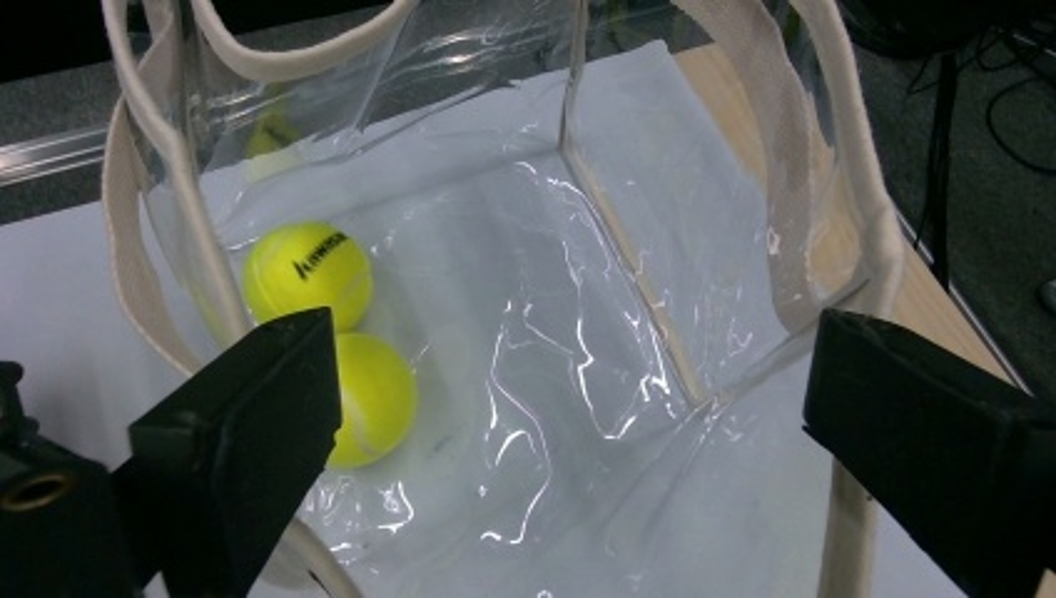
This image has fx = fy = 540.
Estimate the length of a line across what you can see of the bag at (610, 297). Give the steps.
Real span: about 19.8 cm
Edges: (120, 297), (892, 297)
Apparent span = 892 - 120 = 772 px
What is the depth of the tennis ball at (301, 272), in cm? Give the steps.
Real span: about 6.5 cm
Edges: (245, 265), (371, 281)
Apparent span = sqrt((371 - 245)^2 + (281 - 265)^2) = 127 px
Distance from the camera = focal length * real span / apparent span = 540 * 6.5 / 127 = 27.6 cm
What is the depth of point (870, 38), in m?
1.32
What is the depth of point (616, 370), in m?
0.33
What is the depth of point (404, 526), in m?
0.29
